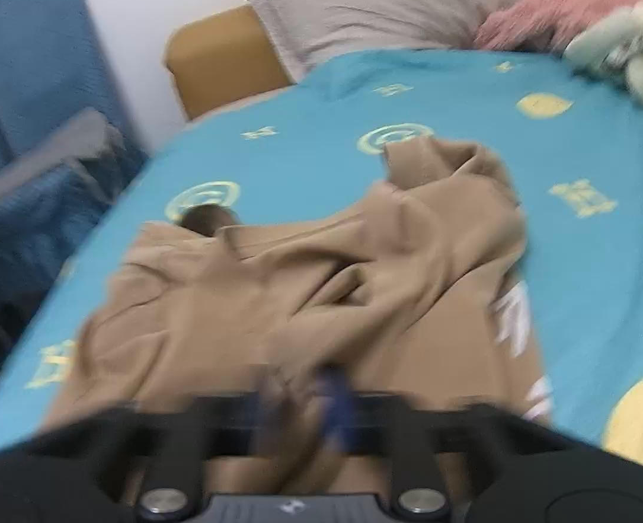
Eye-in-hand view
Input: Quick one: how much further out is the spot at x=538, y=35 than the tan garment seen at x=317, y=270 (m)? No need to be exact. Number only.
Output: 0.38
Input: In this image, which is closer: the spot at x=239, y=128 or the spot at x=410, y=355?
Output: spot at x=410, y=355
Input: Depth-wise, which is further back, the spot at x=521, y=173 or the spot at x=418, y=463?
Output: spot at x=521, y=173
